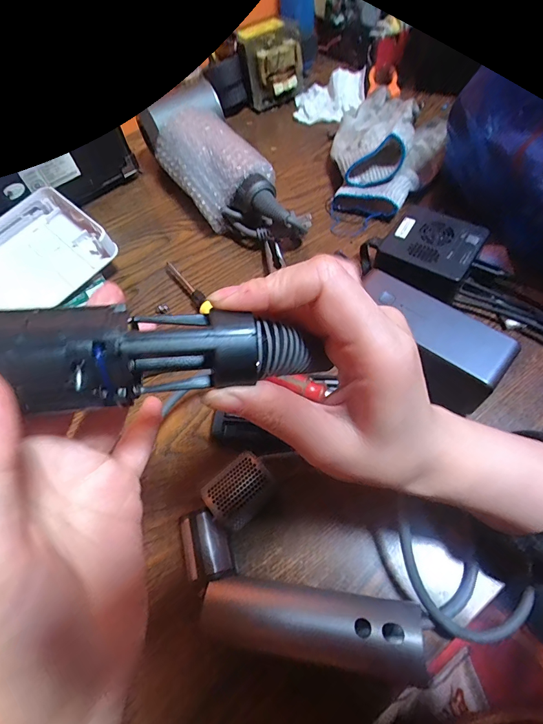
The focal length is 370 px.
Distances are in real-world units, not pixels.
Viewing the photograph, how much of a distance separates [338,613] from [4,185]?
1.639ft

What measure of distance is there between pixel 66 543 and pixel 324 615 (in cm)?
15.9

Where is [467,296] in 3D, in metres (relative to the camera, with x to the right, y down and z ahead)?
(0.186, -0.062, 0.352)

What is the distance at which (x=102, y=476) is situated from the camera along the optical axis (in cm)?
14.5

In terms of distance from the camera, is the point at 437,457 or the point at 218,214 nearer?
the point at 437,457

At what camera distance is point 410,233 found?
1.114 ft

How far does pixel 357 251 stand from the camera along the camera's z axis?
395 millimetres

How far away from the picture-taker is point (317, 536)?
10.41 inches

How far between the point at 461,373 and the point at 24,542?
0.27 meters

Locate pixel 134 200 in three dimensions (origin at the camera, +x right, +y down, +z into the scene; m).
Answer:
(-0.175, -0.206, 0.474)

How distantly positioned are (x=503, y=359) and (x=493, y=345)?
12 millimetres

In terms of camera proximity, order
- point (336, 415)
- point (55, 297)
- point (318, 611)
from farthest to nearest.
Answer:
point (55, 297)
point (318, 611)
point (336, 415)

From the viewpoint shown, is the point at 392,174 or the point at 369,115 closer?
the point at 392,174

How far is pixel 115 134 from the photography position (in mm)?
445

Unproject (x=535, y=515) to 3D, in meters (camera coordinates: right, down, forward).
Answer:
(0.133, 0.077, 0.187)

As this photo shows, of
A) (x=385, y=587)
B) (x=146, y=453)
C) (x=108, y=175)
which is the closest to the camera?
(x=146, y=453)

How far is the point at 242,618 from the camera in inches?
8.54

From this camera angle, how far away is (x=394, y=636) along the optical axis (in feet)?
0.66

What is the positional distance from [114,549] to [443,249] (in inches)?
13.09

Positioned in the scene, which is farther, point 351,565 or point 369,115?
point 369,115

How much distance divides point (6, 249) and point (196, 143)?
0.24 metres

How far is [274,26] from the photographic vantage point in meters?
0.51

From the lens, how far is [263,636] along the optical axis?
21.2 centimetres
